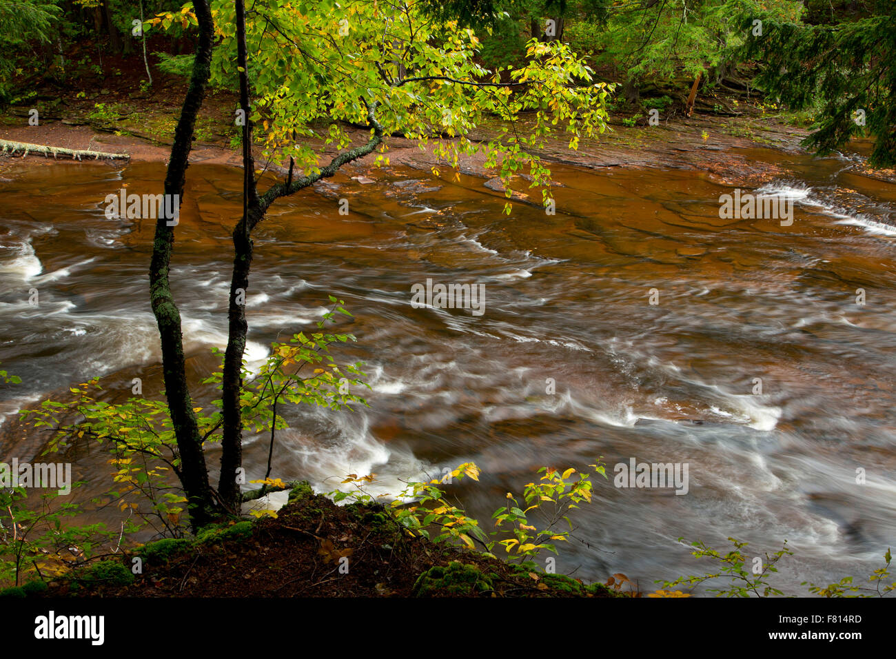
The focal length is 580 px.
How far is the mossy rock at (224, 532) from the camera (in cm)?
340.0
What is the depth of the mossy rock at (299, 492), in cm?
413.7
